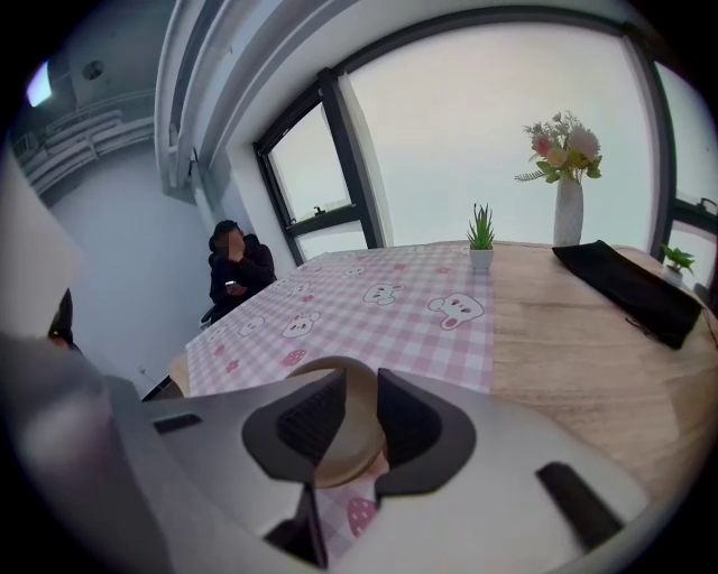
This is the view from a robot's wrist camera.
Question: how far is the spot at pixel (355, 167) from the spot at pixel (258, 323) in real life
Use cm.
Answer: Around 89.4 cm, point to point.

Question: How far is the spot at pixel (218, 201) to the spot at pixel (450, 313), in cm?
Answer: 242.9 cm

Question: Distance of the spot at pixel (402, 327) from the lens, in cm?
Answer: I'd say 26.0 cm.

